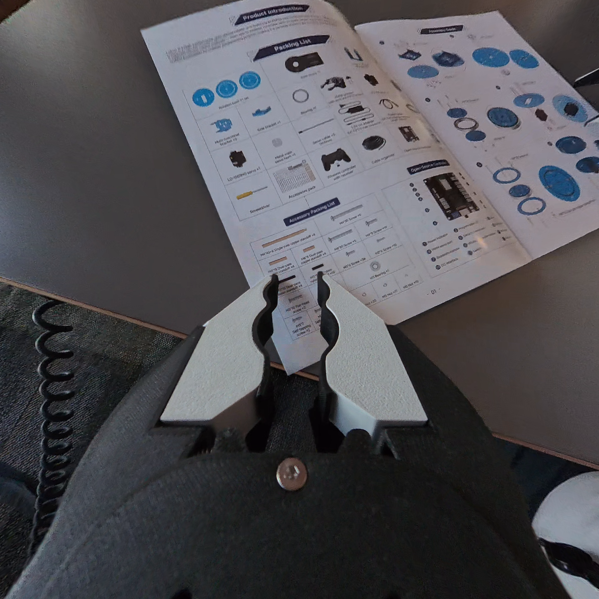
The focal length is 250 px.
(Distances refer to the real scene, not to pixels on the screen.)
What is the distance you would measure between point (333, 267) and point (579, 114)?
34.1cm

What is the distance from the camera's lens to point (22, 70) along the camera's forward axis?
0.181 metres

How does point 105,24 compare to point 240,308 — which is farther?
point 105,24

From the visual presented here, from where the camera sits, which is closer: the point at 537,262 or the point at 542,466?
the point at 537,262

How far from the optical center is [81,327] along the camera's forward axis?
33.00 inches

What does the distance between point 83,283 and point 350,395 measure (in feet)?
0.508

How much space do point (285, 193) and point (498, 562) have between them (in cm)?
17.7

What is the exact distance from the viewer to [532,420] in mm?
149

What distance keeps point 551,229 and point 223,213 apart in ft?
0.840

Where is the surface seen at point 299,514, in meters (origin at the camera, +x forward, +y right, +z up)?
(0.045, 0.000, -0.038)

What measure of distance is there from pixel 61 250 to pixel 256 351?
0.143 meters

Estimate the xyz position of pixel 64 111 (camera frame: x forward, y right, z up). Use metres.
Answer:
(0.174, -0.163, 0.130)

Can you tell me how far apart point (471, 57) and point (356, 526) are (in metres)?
0.415

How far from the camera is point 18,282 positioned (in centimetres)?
13.6

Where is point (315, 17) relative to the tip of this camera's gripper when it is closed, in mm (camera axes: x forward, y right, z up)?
(66, 15, 231)

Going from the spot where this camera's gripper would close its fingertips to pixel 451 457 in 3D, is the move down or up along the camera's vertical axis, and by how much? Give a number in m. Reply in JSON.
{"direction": "down", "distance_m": 0.050}

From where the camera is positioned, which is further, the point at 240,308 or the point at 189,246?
the point at 189,246

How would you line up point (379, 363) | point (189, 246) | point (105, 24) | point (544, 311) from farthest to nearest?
point (105, 24) > point (544, 311) > point (189, 246) > point (379, 363)

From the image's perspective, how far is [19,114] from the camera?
0.169 meters

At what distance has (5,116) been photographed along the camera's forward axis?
16.7cm

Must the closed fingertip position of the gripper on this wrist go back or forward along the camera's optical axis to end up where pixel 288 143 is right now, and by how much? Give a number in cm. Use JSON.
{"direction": "forward", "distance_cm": 2.5}

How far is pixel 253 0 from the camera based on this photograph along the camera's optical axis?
21.2 cm

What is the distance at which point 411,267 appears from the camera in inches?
6.54

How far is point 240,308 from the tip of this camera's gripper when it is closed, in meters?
0.057

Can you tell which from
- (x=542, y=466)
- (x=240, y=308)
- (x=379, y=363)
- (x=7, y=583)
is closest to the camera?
(x=379, y=363)

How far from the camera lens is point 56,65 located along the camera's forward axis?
0.187 metres

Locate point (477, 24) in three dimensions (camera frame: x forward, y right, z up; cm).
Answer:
(29.5, 20.9, 32.2)
